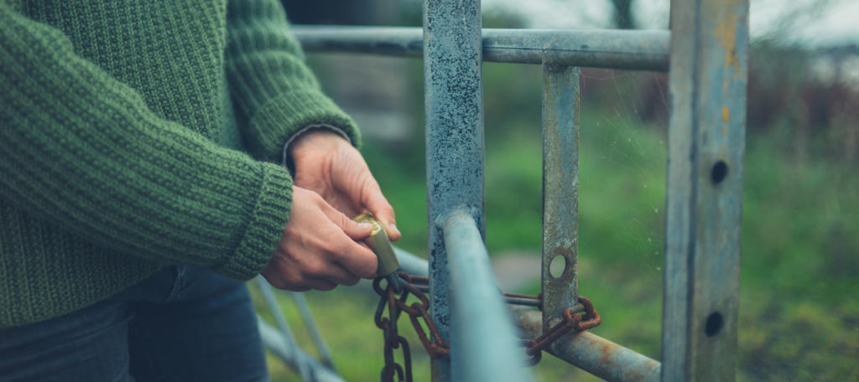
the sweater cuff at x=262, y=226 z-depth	97.3 centimetres
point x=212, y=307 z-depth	125.2 centimetres
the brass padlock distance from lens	104.1 centimetres
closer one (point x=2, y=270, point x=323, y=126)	Point x=2, y=270
